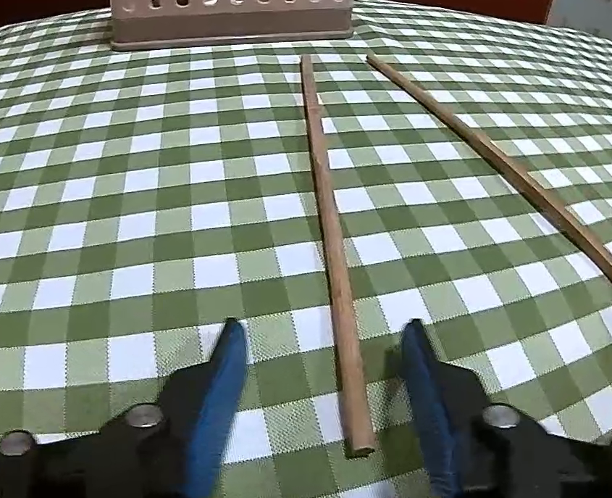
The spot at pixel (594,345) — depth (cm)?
13.5
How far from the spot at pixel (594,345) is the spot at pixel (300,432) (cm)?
10.9
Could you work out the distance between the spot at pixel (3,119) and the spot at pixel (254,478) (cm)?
23.3
